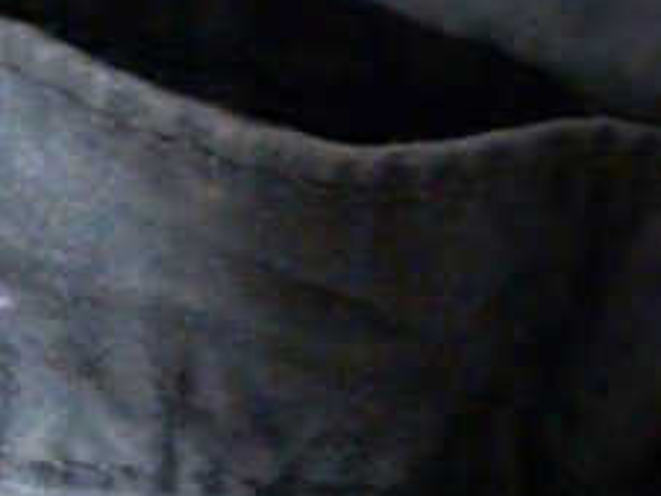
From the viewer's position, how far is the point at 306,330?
0.089m

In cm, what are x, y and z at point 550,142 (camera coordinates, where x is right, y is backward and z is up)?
(1.9, -8.2, 0.9)

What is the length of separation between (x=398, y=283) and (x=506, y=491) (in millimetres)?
25

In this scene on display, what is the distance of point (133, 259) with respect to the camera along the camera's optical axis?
0.295 feet

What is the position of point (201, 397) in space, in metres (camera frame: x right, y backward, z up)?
(-0.012, -0.093, -0.014)

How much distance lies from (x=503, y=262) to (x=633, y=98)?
0.065ft

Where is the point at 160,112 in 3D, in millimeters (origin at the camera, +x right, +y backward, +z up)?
(-14, -86, 12)

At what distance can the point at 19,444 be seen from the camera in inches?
3.84

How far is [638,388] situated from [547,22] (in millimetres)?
35

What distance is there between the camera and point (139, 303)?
0.091 m

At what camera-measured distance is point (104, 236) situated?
8.9cm

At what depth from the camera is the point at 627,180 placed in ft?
0.273

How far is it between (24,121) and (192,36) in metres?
0.017

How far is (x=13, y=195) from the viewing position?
0.295 feet

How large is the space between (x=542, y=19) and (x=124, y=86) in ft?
0.124

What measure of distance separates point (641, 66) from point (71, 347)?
0.194 feet

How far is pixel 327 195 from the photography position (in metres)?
0.084

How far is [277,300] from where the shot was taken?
0.089 meters
